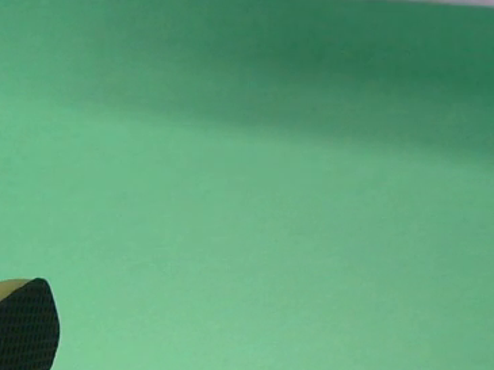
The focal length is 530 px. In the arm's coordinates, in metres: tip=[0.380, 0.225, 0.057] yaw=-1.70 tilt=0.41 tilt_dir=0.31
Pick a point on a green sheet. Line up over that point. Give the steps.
Green sheet: at (298, 212)
Spot straight below the gripper: (341, 225)
Gap right in the picture ≈ -0.011 m
Gap up in the picture ≈ 0.003 m
Picture right, in the arm's axes = (cos(yaw), sin(yaw)) = (cos(-1.70), sin(-1.70)) = (-0.129, -0.992)
Picture up, in the arm's axes = (-sin(yaw), cos(yaw)) = (0.992, -0.129)
Move = gap right × picture right + gap up × picture up = -0.011 × (-0.129, -0.992) + 0.003 × (0.992, -0.129) = (0.004, 0.011) m
Target = tip + move = (0.380, 0.225) + (0.004, 0.011) = (0.384, 0.236) m
Distance to move = √(0.004² + 0.011²) = 0.012 m
Lined up before the move (within 0.02 m)? 0.012 < 0.02, so yes
